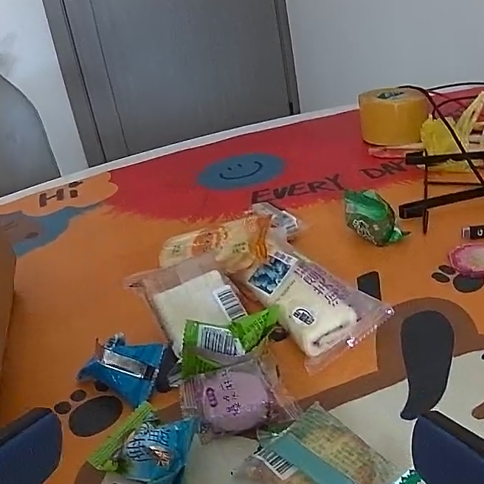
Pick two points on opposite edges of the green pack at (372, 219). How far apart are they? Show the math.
True size ~ 5.7 cm
Endpoints: (345, 192), (395, 242)
Apparent size = sqrt((395 - 345)**2 + (242 - 192)**2) = 71 px
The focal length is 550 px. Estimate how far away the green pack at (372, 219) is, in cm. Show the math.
Distance = focal length * true size / apparent size = 550 * 5.7 / 71 = 44.2 cm
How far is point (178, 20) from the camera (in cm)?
188.3
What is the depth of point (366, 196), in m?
0.414
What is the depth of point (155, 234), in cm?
51.4
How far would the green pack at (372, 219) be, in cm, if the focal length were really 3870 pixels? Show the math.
Distance = focal length * true size / apparent size = 3870 * 5.7 / 71 = 310.7 cm
